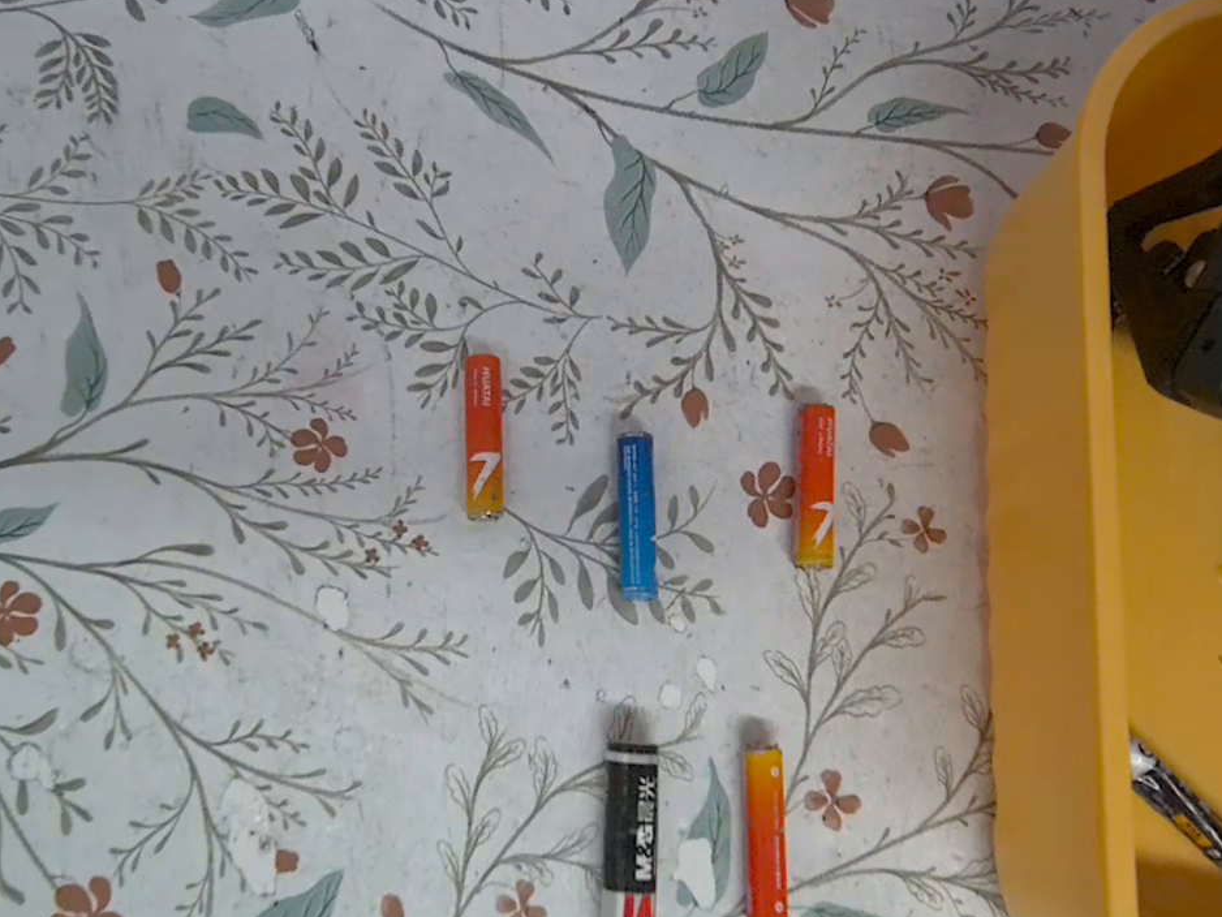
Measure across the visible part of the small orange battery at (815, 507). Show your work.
Actual size ≈ 4.2 cm
Endpoints: (814, 568), (817, 405)
Size in the image = √((817 - 814)² + (568 - 405)²) = 163 px
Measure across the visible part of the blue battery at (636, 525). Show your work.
Actual size ≈ 4.3 cm
Endpoints: (634, 431), (638, 601)
Size in the image = √((638 - 634)² + (601 - 431)²) = 170 px
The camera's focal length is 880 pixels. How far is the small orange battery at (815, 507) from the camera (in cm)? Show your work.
Depth = focal length × actual size / size in the image = 880 × 4.2 / 163 = 22.7 cm
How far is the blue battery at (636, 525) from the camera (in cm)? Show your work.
Depth = focal length × actual size / size in the image = 880 × 4.3 / 170 = 22.3 cm
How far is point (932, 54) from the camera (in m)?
0.275
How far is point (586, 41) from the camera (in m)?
0.270
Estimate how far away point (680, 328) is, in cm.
25.7
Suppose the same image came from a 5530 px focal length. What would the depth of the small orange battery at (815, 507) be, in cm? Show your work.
Depth = focal length × actual size / size in the image = 5530 × 4.2 / 163 = 142.5 cm
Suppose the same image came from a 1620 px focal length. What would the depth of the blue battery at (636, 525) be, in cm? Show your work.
Depth = focal length × actual size / size in the image = 1620 × 4.3 / 170 = 41.0 cm
